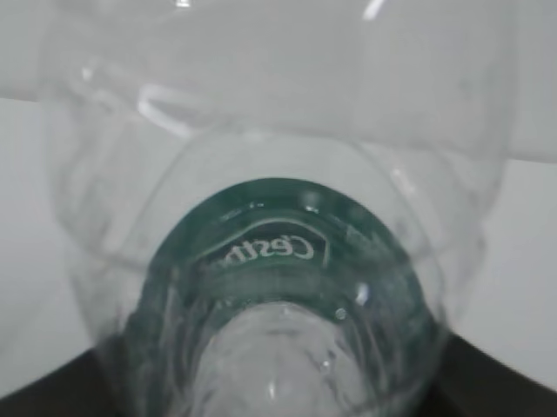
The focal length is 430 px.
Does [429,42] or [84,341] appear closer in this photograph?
[84,341]

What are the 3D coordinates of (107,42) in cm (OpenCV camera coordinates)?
(-15.5, -13.5, 38.5)

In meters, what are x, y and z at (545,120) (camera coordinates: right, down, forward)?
(0.258, -0.071, 0.419)

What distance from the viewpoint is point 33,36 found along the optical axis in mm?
418

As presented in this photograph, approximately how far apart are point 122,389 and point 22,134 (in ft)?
1.322

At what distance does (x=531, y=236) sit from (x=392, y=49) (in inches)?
7.44

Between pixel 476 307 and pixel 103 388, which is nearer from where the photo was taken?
pixel 103 388

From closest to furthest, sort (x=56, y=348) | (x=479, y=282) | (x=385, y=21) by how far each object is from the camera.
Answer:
(x=56, y=348) < (x=479, y=282) < (x=385, y=21)

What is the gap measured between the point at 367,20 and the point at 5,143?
33.2cm

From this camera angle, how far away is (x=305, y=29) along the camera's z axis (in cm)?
36.1

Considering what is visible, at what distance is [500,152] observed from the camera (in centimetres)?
43.1

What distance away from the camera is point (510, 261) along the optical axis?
11.64 inches

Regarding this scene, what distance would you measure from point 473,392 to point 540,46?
40.9 centimetres

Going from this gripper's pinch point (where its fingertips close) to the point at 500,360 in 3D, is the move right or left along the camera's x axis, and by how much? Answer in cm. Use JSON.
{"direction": "right", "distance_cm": 11.8}

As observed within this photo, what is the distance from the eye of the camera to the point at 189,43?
37.2 cm

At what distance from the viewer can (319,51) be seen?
0.371m

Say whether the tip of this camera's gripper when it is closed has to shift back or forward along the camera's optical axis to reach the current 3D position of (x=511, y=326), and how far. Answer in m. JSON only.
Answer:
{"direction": "forward", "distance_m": 0.127}

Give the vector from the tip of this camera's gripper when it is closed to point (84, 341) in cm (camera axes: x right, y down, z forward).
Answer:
(-10.0, 5.1, 10.1)

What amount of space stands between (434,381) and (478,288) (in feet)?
0.764

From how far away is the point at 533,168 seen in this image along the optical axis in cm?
41.2

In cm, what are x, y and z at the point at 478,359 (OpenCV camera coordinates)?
(3.3, 2.8, 7.3)

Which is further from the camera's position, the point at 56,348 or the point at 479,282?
the point at 479,282

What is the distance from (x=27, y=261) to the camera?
266 millimetres

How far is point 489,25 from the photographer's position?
37.4cm

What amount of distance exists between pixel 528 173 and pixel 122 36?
0.391 m

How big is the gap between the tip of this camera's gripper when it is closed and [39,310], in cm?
17.8

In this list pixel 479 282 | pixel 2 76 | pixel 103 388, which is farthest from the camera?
pixel 2 76
